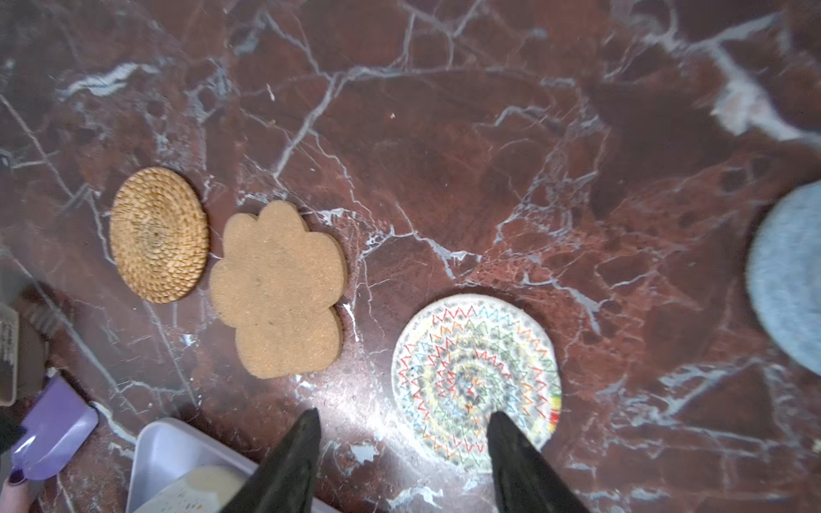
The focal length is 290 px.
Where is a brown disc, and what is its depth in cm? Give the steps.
Pixel: (158, 216)
Edge pixels: (159, 167), (159, 302)
Span in the image = 302 - 167 = 135 px
Actual span: about 10.7 cm
Depth = focal length * actual span / span in the image = 290 * 10.7 / 135 = 23.0 cm
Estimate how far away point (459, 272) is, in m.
0.188
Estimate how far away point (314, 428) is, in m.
0.087
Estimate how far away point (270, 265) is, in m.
0.217
